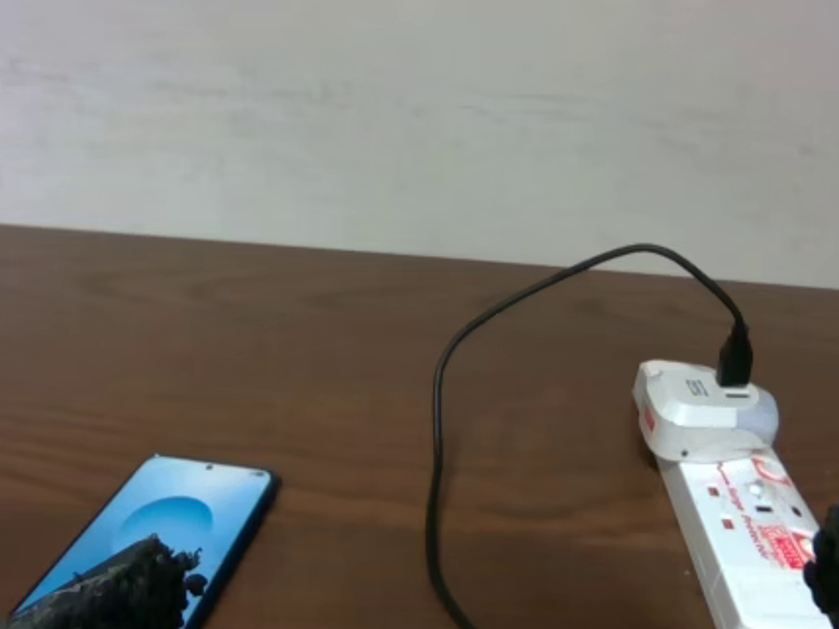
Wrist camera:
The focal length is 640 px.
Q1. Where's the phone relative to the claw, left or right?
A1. left

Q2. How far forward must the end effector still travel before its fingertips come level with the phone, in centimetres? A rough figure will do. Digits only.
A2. 18

